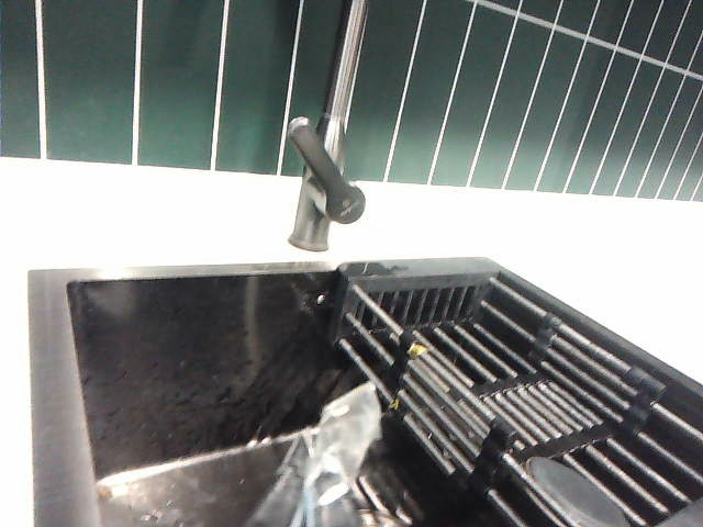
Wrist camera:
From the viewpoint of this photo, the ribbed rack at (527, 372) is 538 mm away.
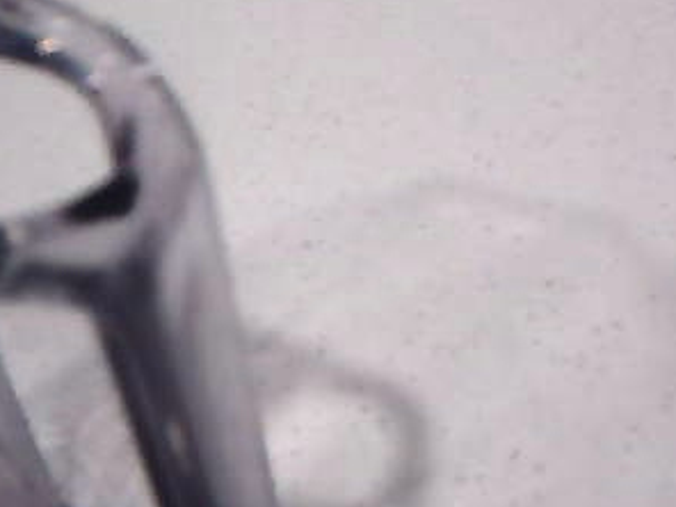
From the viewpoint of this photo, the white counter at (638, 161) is 190 mm away.
